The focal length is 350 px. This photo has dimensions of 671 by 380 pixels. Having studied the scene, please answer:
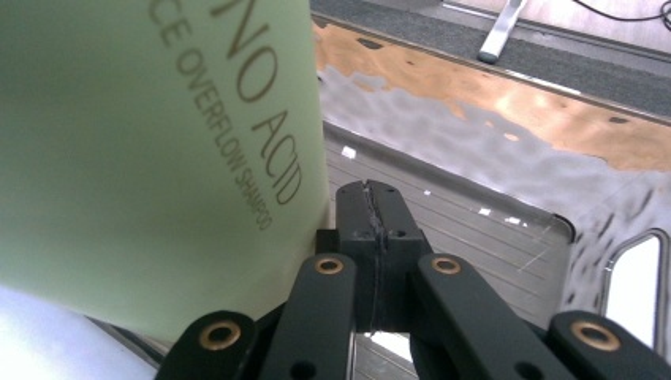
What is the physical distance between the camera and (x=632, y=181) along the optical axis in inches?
5.77

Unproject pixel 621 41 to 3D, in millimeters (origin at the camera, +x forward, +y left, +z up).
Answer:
(1250, -1047, 540)

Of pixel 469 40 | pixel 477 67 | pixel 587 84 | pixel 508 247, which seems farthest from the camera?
pixel 469 40

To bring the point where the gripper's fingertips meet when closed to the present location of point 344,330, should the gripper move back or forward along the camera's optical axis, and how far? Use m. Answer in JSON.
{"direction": "back", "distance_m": 0.057}

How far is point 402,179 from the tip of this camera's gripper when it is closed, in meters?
0.10

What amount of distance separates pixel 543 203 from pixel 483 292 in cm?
14.9

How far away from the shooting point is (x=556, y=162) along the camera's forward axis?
16.4 centimetres

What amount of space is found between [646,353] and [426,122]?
14.7 centimetres

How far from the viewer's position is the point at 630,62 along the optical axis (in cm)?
119.4

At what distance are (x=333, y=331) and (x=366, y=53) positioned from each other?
0.484 feet

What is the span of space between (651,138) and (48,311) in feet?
0.92

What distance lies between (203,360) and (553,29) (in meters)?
1.64

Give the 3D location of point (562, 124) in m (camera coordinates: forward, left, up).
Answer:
(0.150, -0.100, 0.029)

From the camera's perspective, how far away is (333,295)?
0.209ft

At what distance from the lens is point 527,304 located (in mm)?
165

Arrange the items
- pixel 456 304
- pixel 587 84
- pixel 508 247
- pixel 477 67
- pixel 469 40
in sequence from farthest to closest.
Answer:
pixel 469 40 > pixel 587 84 > pixel 508 247 > pixel 477 67 > pixel 456 304

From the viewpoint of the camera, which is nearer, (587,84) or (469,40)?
(587,84)

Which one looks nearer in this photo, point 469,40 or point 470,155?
point 470,155

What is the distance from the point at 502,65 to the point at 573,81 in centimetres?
23.4

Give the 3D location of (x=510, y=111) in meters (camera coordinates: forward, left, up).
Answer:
(0.157, -0.080, 0.036)

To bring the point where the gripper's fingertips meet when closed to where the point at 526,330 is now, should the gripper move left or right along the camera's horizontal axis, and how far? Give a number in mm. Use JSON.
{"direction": "right", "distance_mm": 22}

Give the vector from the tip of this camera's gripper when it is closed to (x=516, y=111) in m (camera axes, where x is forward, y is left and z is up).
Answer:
(0.043, -0.074, 0.042)

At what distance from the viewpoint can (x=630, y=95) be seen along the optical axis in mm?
1114

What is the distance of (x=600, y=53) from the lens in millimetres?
1223

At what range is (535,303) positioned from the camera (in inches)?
6.49

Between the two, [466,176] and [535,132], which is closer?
[535,132]

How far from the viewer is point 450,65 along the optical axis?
15.3cm
